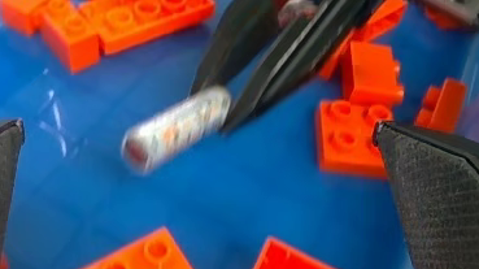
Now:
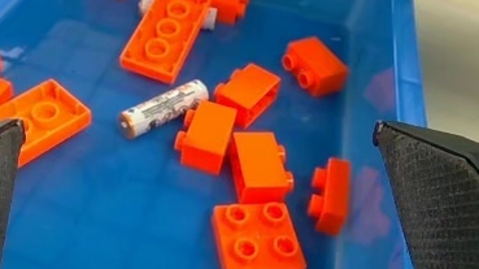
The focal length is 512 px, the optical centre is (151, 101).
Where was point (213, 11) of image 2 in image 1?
out of view
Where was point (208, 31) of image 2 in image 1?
out of view
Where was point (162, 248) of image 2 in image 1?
[265, 129]
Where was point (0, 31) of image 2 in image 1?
out of view
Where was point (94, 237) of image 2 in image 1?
hidden
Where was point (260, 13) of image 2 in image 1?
out of view
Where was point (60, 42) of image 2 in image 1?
out of view
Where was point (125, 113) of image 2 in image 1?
hidden
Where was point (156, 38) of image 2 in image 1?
out of view
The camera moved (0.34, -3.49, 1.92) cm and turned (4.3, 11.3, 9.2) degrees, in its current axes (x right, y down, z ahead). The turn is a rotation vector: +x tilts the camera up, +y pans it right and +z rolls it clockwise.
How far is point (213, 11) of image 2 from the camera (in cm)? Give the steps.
In image 1: out of view, so can't triangulate
Estimated depth: about 30.5 cm
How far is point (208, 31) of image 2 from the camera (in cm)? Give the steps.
In image 1: out of view, so can't triangulate
Estimated depth: about 31.0 cm
